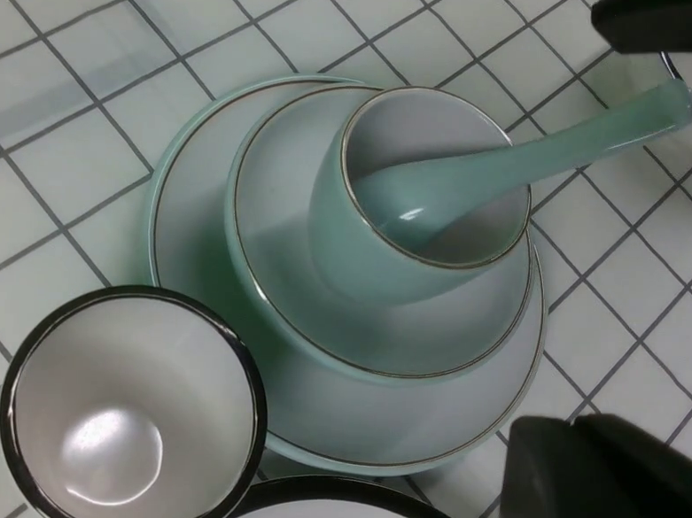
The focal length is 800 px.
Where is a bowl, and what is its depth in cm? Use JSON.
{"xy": [132, 395], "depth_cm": 28.1}
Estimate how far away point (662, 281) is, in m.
0.40
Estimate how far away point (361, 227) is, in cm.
26.1
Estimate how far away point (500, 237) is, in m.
0.28
